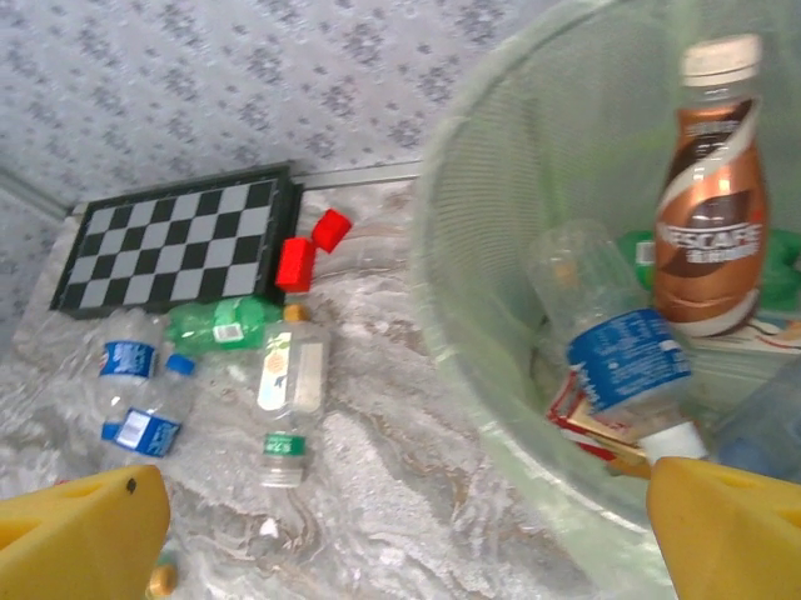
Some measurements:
Prompt: To close the sideways distance to the blue Pocari Sweat label at pixel column 630, row 355, should the arm shift right or left as seen by the wrist camera?
Response: right

Prompt: If a right-to-left scan line sweeps across the photo, does it pass the gripper after or before the white cap at pixel column 721, row 61?
Response: after

Prompt: If the brown Nescafe bottle at pixel column 710, row 238 gets towed away from the middle of the image, which side goes first, right or left?
Response: right

